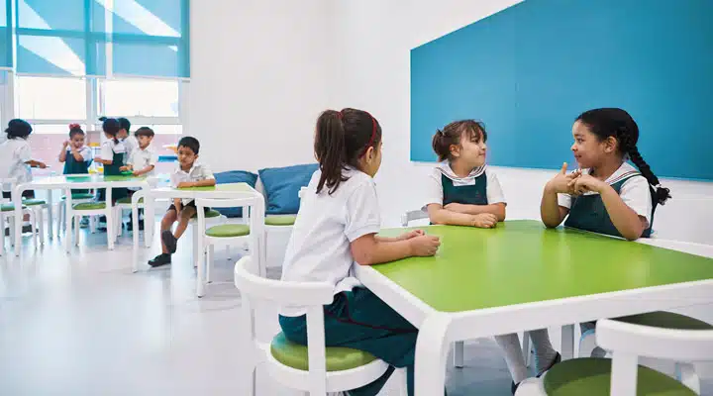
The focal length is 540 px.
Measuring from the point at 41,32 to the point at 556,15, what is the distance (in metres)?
5.79

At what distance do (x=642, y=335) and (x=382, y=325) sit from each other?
709 mm

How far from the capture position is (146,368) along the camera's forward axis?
2199 mm

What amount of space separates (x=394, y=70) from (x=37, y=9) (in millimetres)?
4273

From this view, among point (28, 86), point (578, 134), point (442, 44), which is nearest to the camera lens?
point (578, 134)

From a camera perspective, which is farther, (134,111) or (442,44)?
(134,111)

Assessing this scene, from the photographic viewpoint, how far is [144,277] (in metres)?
3.77

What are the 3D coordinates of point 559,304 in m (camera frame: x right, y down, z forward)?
(0.36, 0.19, 0.95)

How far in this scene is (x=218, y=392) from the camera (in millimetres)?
1983

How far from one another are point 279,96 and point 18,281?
3.64 m

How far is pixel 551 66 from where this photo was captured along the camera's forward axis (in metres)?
2.89

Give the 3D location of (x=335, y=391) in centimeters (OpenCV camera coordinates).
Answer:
(-5, 43, 119)

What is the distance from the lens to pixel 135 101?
6.53 metres

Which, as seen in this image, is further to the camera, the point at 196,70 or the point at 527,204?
the point at 196,70

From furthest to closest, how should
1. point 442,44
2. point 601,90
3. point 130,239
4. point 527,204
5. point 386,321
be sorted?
point 130,239 → point 442,44 → point 527,204 → point 601,90 → point 386,321

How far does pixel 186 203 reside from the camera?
437cm

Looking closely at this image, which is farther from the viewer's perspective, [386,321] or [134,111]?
[134,111]

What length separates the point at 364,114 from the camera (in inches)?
57.8

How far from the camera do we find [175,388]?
2.02m

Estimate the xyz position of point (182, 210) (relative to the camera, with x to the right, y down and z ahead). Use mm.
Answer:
(-1363, 97, 4234)

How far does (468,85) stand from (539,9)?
0.82 m

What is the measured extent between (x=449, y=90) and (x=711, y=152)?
2.12 meters

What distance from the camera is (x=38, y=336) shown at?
2592mm
